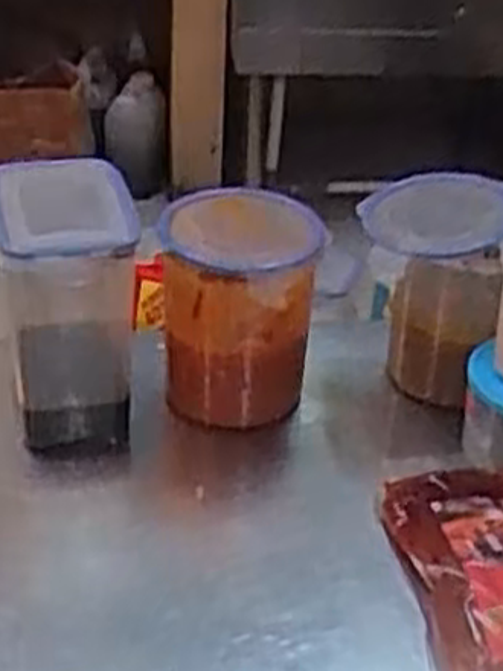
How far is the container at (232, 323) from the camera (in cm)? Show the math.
Endpoints: (243, 187), (243, 429)
True size ≈ 20.0 cm
Apparent size = 429 - 187 = 242 px
Focal length ≈ 1190 px
Depth = focal length × true size / apparent size = 1190 × 20.0 / 242 = 98.3 cm
